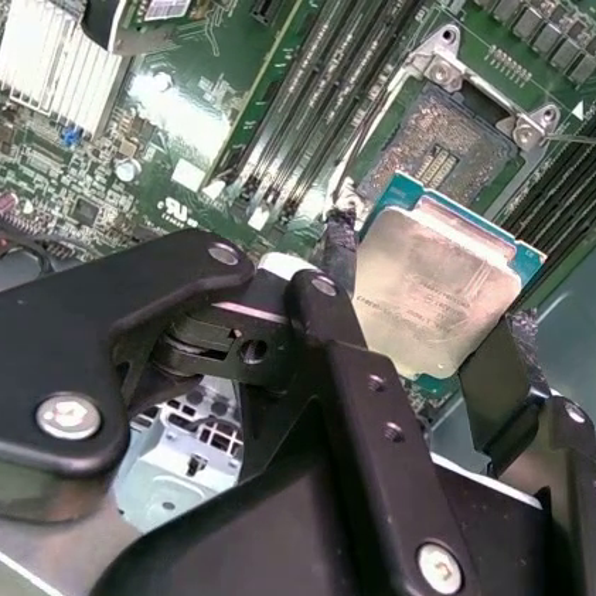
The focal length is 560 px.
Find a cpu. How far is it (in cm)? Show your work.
Location: (439, 281)
Opposite edges: (358, 245), (492, 326)
Size in the image = sqrt((492 - 358)^2 + (326 - 245)^2) = 157 px
Actual size: about 4.2 cm
Distance = focal length * actual size / size in the image = 560 * 4.2 / 157 = 15.0 cm
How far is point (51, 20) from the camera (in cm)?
22.3
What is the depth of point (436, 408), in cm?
34.2
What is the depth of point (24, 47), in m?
0.23
